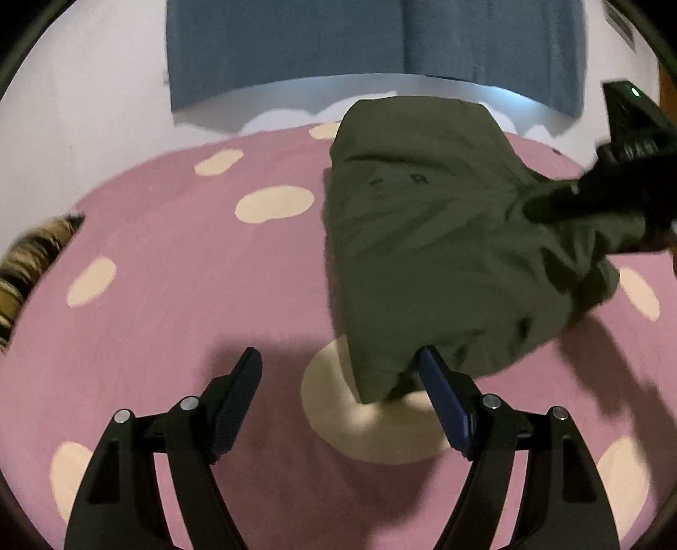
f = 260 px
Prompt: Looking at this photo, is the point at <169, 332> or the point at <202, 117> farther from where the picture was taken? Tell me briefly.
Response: It would be the point at <202, 117>.

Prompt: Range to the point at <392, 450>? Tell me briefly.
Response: The depth is 4.9 in.

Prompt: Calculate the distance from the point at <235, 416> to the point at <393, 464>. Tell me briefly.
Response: Best guess: 3.8 in.

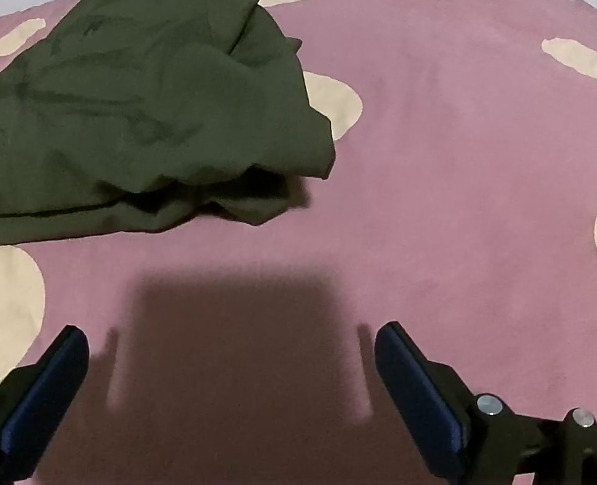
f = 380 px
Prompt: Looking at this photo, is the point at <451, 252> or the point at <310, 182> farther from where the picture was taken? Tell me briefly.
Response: It would be the point at <310, 182>.

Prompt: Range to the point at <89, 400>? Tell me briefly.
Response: The depth is 5.1 in.

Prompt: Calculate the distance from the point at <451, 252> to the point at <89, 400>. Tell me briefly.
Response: Best guess: 6.9 in.

